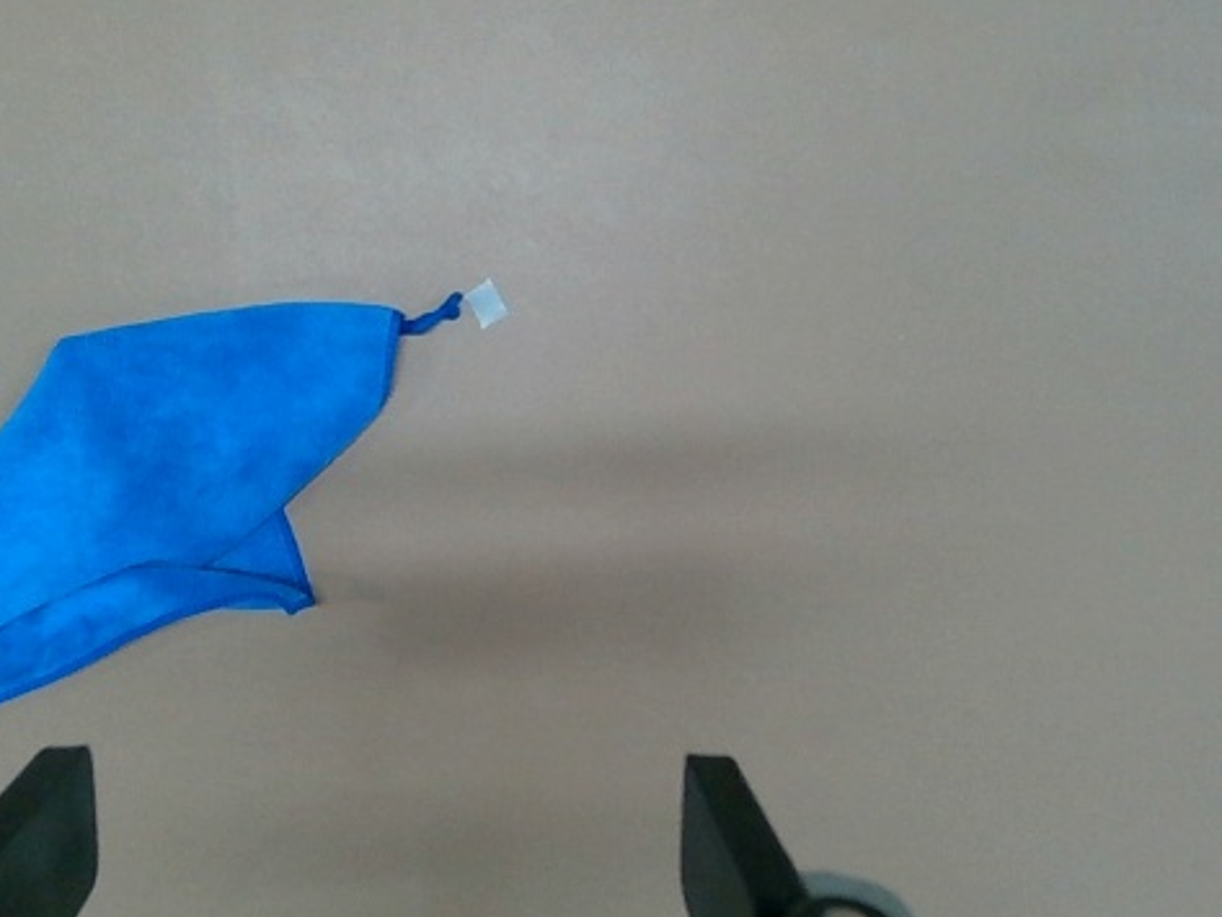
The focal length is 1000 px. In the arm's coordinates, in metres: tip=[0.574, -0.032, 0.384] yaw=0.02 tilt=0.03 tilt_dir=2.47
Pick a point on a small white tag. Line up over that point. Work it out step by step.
Small white tag: at (484, 298)
Spot straight below the gripper: (454, 452)
Gap right in the image: about 0.018 m
Gap up in the image: about 0.085 m
Image right, in the arm's axes = (cos(yaw), sin(yaw)) = (cos(0.02), sin(0.02)) = (1.000, 0.020)
Image up, in the arm's axes = (-sin(yaw), cos(yaw)) = (-0.020, 1.000)
Move = gap right * image right + gap up * image up = 0.018 * (1.000, 0.020) + 0.085 * (-0.020, 1.000) = (0.016, 0.085) m
New position = tip + move = (0.574, -0.032) + (0.016, 0.085) = (0.590, 0.053) m
Distance to move = sqrt(0.016^2 + 0.085^2) = 0.086 m
Lined up before moving (within 0.02 m)? 0.086 >= 0.02, so no
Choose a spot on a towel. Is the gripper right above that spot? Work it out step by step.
Towel: at (122, 510)
Spot straight below the gripper: (454, 452)
Gap right in the image: about -0.183 m
Gap up in the image: about -0.029 m
Image right, in the arm's axes = (cos(yaw), sin(yaw)) = (cos(0.02), sin(0.02)) = (1.000, 0.020)
Image up, in the arm's axes = (-sin(yaw), cos(yaw)) = (-0.020, 1.000)
Move = gap right * image right + gap up * image up = -0.183 * (1.000, 0.020) + (-0.029) * (-0.020, 1.000) = (-0.182, -0.033) m
New position = tip + move = (0.574, -0.032) + (-0.182, -0.033) = (0.392, -0.065) m
Distance to move = sqrt((-0.182)^2 + (-0.033)^2) = 0.185 m
Lined up (within 0.02 m)? 0.185 >= 0.02, so no
